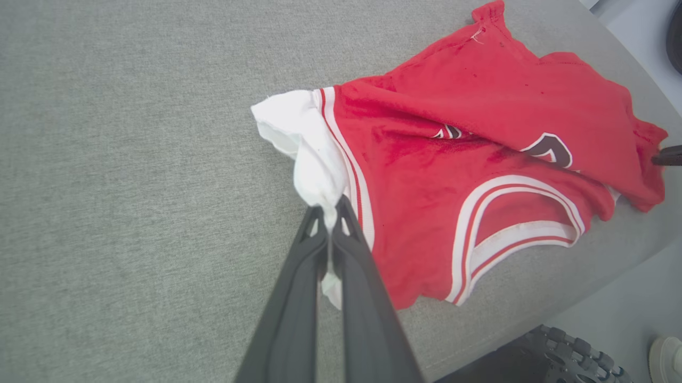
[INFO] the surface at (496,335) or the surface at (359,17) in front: the surface at (496,335)
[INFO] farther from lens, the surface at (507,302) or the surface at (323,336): the surface at (507,302)
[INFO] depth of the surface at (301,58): 23.5 cm
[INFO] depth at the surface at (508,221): 21.9 cm
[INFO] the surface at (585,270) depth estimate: 23.5 cm
